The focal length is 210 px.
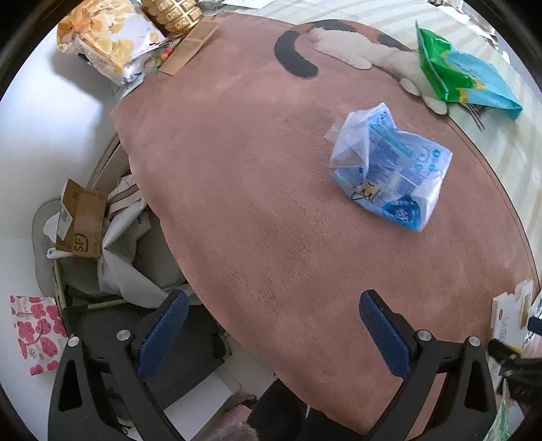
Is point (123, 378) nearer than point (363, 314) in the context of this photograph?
Yes

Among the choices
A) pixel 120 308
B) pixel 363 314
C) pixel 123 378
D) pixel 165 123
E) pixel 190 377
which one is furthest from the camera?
pixel 190 377

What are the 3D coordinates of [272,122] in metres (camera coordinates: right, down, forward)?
(0.000, -0.101, 0.178)

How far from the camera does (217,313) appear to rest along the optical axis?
173 millimetres

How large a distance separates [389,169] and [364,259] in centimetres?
7.0

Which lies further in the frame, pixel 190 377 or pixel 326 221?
pixel 190 377

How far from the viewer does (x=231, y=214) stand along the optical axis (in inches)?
7.05

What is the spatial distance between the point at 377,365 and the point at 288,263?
0.12m

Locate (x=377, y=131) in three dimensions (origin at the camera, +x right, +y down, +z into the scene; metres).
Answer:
(0.080, -0.075, 0.131)

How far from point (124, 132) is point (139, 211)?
28.7 centimetres

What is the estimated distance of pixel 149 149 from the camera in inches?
8.85

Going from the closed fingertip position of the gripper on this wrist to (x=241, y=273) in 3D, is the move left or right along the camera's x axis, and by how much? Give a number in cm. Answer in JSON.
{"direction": "left", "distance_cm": 2.6}

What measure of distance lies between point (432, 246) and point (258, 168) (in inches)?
6.33

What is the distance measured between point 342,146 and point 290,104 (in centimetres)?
7.6

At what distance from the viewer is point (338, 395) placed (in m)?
0.14

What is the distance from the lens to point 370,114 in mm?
126

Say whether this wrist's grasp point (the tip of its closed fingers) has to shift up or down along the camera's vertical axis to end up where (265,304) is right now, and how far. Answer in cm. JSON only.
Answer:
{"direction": "down", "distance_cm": 2.6}

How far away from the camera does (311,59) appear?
0.575 ft

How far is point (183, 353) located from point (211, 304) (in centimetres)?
70.0

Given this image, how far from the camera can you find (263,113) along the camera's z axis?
0.597 feet

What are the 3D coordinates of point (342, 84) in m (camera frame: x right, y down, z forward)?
(0.070, -0.146, 0.163)

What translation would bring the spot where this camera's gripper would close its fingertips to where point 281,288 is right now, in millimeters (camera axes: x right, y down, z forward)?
(7, 12, 30)

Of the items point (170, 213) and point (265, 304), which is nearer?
point (265, 304)

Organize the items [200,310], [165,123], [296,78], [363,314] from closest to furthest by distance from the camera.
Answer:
[363,314], [296,78], [165,123], [200,310]

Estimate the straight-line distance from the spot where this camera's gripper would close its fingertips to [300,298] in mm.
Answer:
38

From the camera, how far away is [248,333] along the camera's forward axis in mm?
166

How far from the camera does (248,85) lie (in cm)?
19.2
